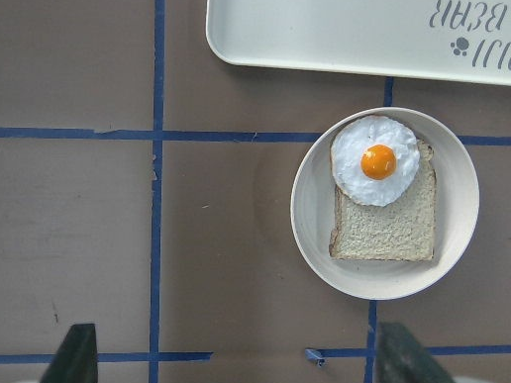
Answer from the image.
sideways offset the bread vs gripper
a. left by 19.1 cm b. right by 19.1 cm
b. right by 19.1 cm
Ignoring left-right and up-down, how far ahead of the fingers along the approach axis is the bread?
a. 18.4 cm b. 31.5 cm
b. 31.5 cm
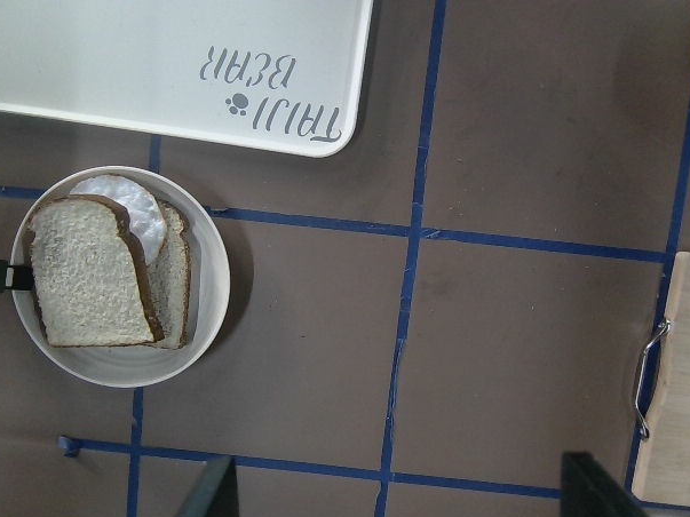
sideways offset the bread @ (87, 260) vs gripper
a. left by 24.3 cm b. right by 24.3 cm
a. left by 24.3 cm
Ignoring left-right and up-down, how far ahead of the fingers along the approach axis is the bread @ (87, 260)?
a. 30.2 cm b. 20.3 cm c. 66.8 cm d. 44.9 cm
a. 30.2 cm
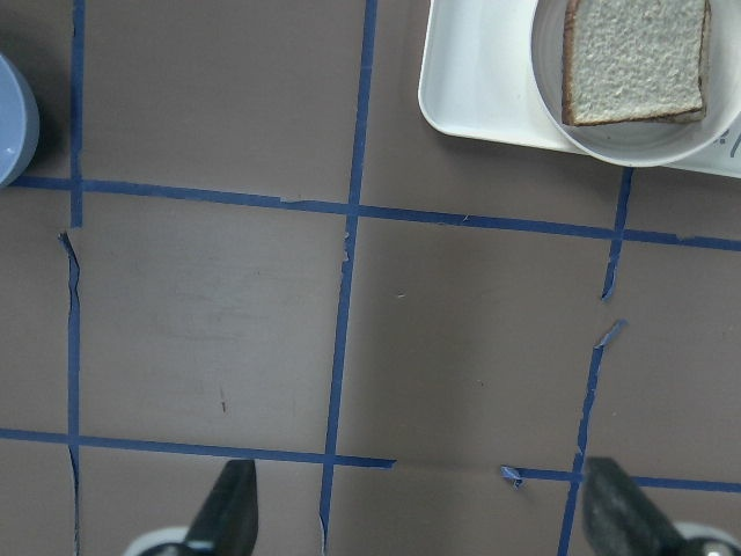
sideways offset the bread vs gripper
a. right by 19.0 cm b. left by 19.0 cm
a. right by 19.0 cm
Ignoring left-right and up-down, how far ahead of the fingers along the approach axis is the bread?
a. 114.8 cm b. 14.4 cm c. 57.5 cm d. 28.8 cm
d. 28.8 cm
